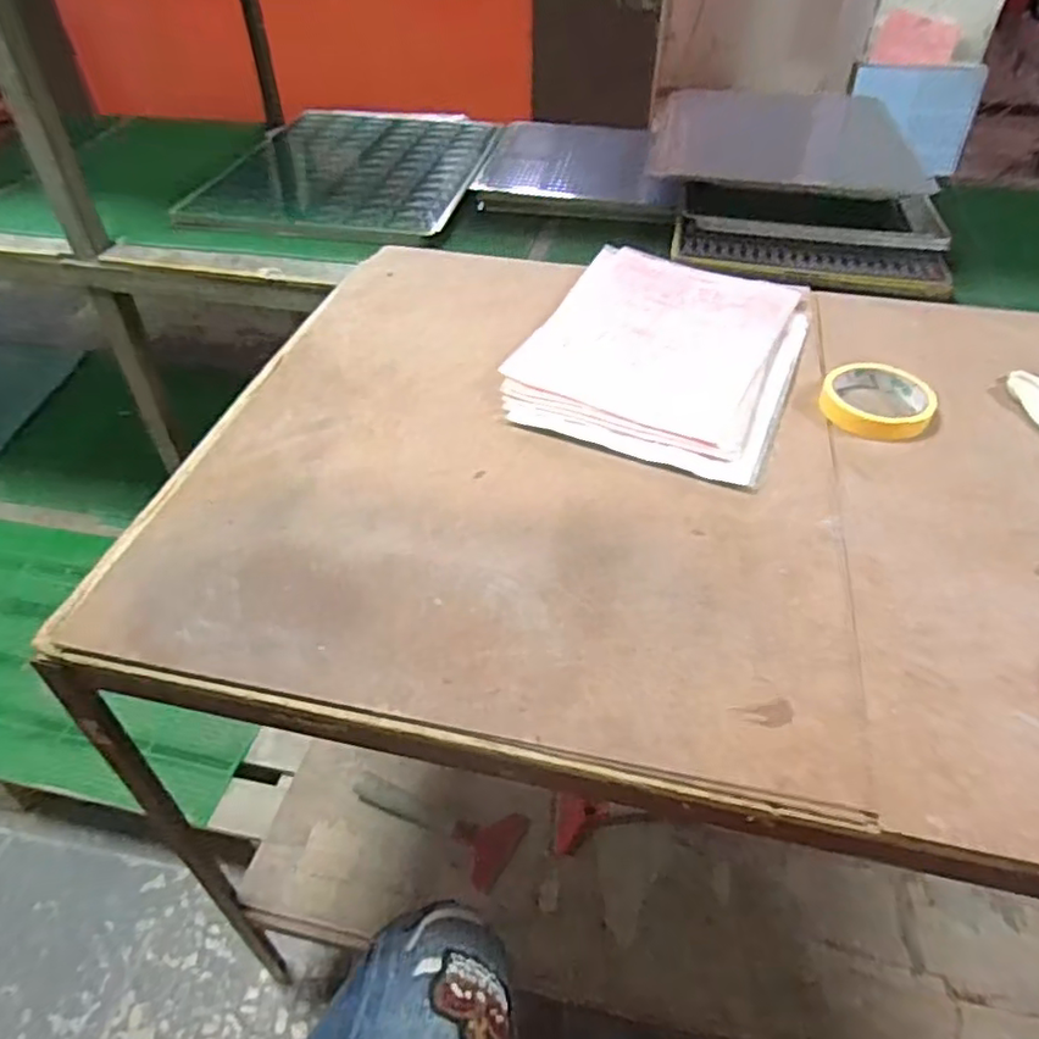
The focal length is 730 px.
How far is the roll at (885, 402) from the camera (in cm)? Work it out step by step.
Edge pixels: (821, 388), (936, 417)
Real size ≈ 10.7 cm
Apparent size = √((936 - 821)² + (417 - 388)²) = 119 px
Distance = focal length · real size / apparent size = 730 · 10.7 / 119 = 65.6 cm
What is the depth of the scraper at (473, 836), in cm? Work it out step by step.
Edge pixels: (363, 774), (500, 878)
Real size ≈ 21.4 cm
Apparent size = √((500 - 363)² + (878 - 774)²) = 172 px
Distance = focal length · real size / apparent size = 730 · 21.4 / 172 = 90.8 cm
